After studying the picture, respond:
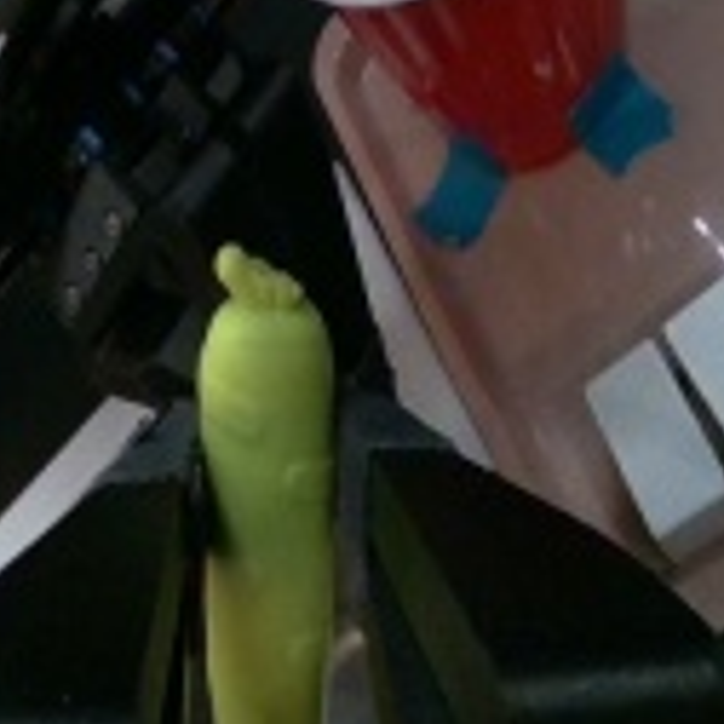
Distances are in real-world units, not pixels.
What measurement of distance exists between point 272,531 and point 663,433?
0.521ft

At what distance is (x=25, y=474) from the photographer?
1.278 feet

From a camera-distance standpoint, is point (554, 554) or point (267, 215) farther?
point (267, 215)

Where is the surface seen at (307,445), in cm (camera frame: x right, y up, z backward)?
(-0.8, -0.8, -12.4)

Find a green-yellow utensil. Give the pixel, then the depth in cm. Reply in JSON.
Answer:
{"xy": [267, 543], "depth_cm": 12.5}

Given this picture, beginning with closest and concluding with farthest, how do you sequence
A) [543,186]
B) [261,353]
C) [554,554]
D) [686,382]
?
1. [554,554]
2. [261,353]
3. [686,382]
4. [543,186]

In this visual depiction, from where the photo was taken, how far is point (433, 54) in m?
0.26

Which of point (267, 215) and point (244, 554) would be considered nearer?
point (244, 554)

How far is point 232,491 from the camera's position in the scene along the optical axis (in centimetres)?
12.4

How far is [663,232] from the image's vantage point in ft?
0.98

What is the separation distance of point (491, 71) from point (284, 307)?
0.532ft

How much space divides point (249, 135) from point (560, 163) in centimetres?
15.7

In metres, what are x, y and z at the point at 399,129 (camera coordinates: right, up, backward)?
(0.013, 0.067, -0.349)

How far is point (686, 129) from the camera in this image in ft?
1.00

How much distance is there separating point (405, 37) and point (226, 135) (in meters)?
0.08

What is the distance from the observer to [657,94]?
0.31 meters

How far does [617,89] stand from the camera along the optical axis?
0.31 metres

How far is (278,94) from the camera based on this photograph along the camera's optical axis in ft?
0.65
